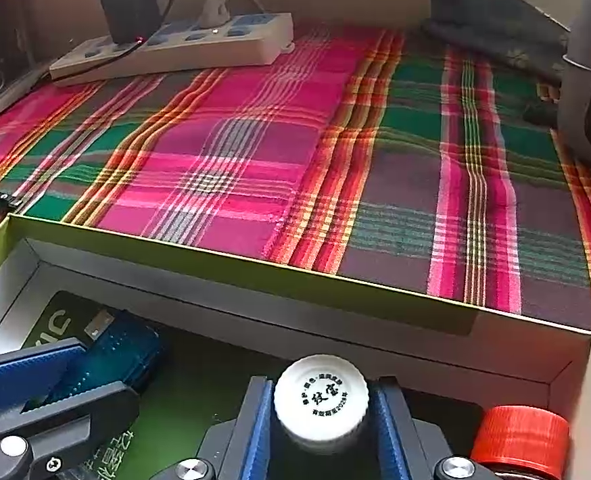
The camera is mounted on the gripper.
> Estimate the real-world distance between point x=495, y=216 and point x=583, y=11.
Estimated: 13.1 cm.
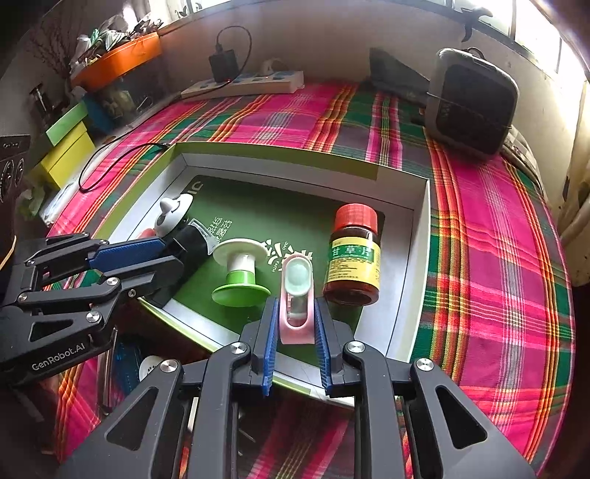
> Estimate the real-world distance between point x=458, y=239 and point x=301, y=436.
Estimated: 18.1 cm.
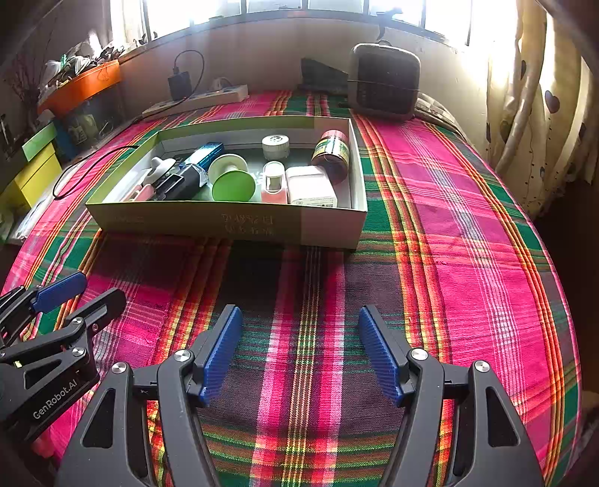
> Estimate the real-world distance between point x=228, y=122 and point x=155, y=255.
Estimated: 16.9 cm.
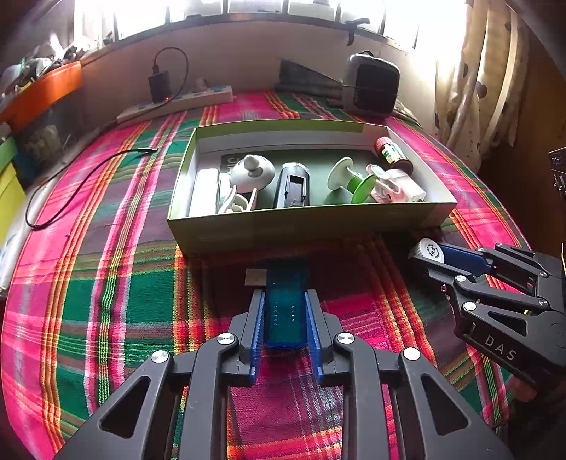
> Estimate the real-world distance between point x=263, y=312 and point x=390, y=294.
Estimated: 9.0 cm.
